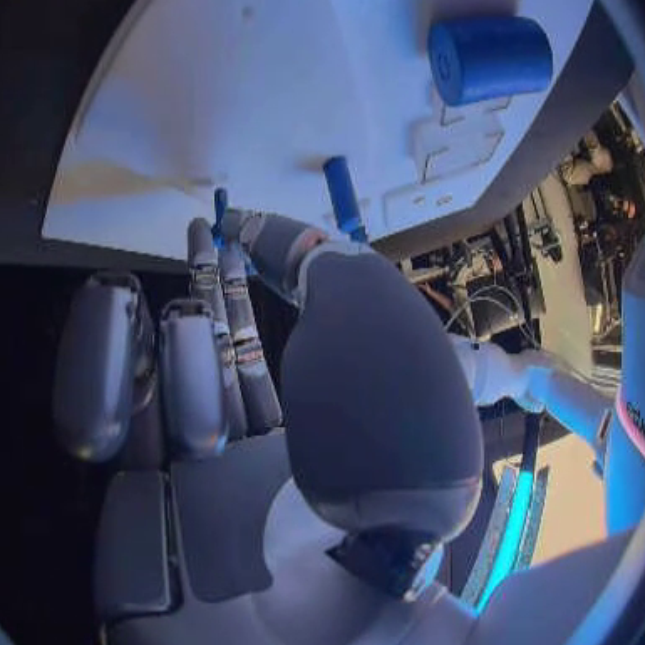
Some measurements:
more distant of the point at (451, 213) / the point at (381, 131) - the point at (451, 213)
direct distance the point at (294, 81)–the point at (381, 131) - 75 millimetres
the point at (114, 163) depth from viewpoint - 74 millimetres
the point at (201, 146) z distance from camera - 97 millimetres
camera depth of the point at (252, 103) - 85 millimetres
